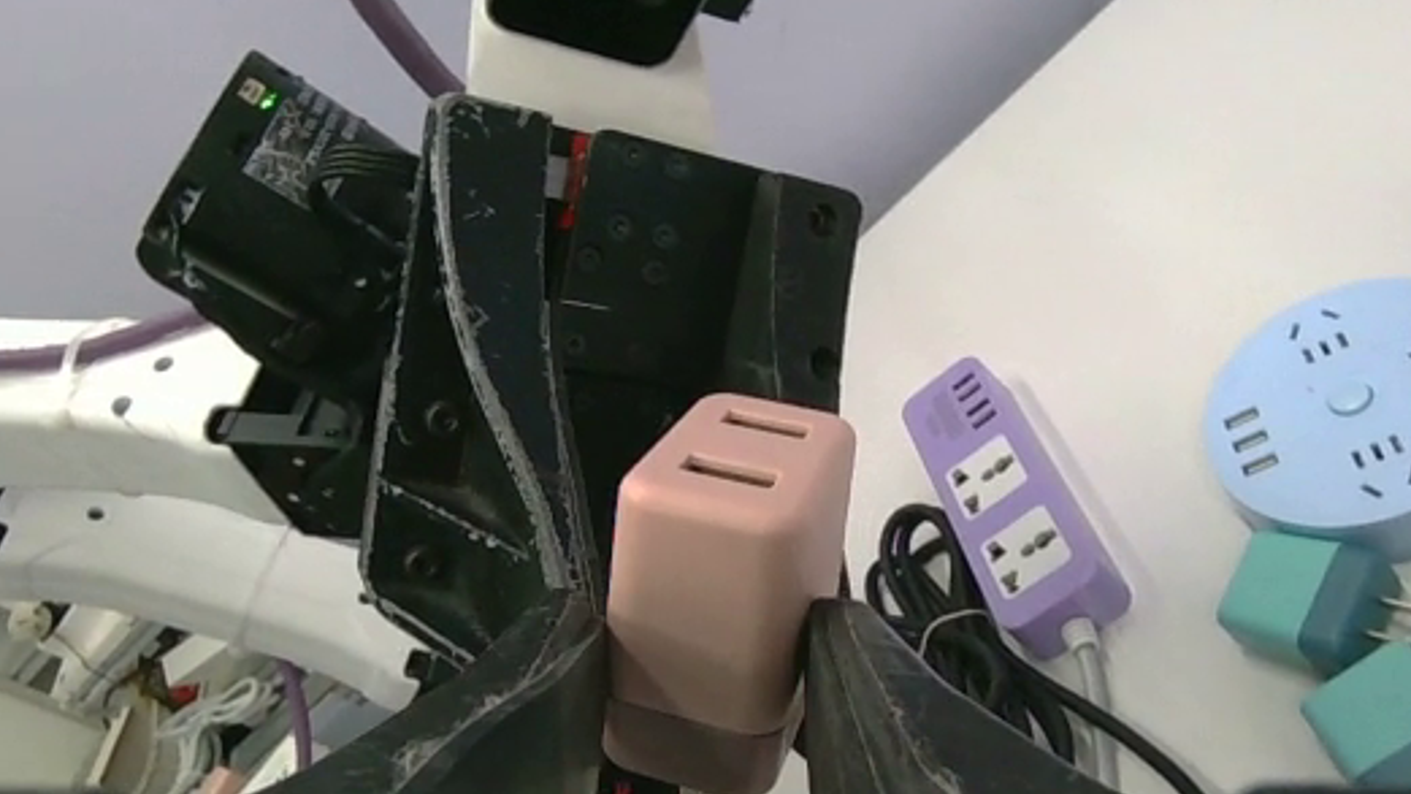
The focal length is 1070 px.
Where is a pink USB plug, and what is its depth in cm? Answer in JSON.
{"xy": [727, 540], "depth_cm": 12.9}
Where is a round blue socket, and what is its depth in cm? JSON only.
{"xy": [1377, 415], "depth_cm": 37.4}
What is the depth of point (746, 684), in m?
0.136
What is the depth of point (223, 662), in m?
1.088
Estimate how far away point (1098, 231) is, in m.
0.562
